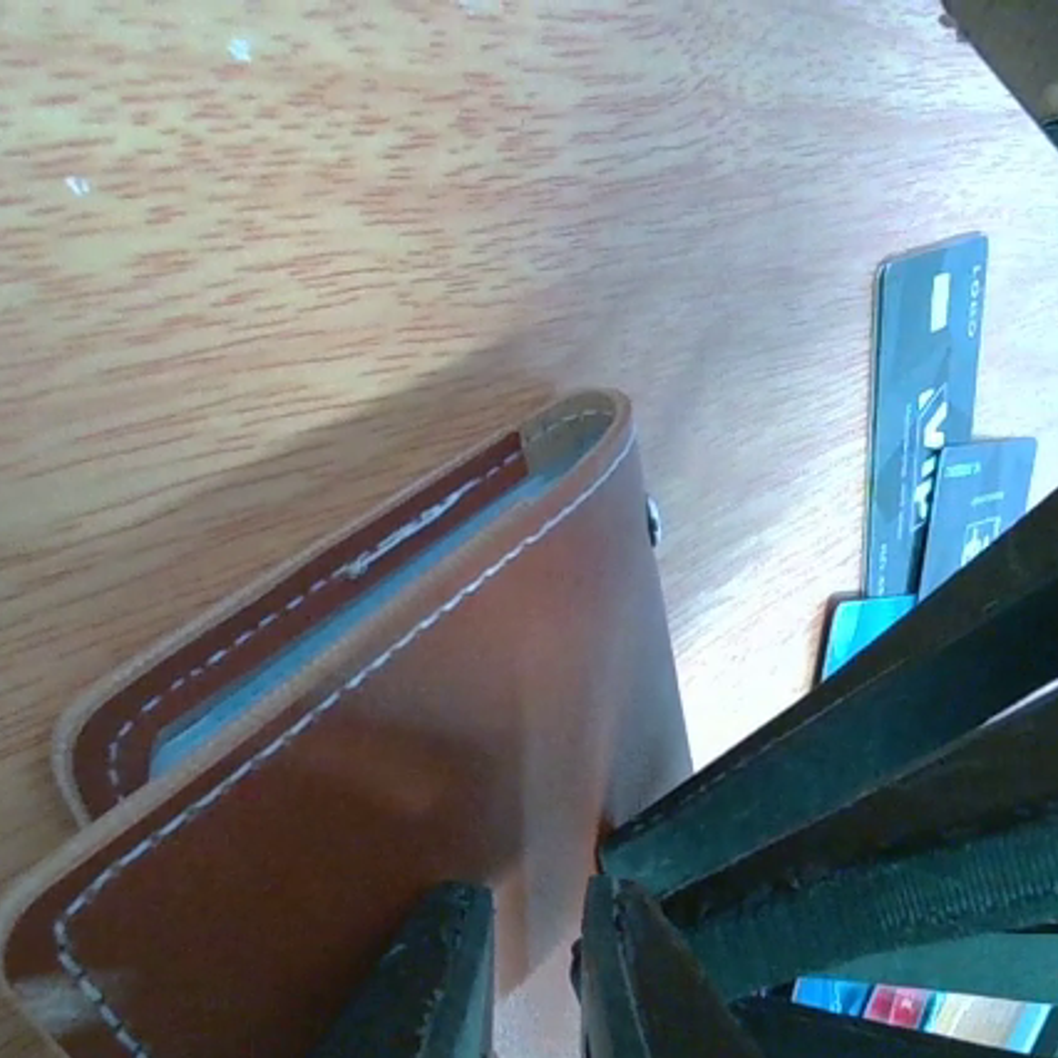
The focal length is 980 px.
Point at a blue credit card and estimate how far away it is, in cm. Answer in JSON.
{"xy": [932, 286], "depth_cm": 19.0}
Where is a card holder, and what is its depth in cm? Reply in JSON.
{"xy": [430, 701], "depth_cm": 8.9}
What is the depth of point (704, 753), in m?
0.162
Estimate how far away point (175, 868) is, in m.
0.071
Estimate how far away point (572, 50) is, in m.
0.105
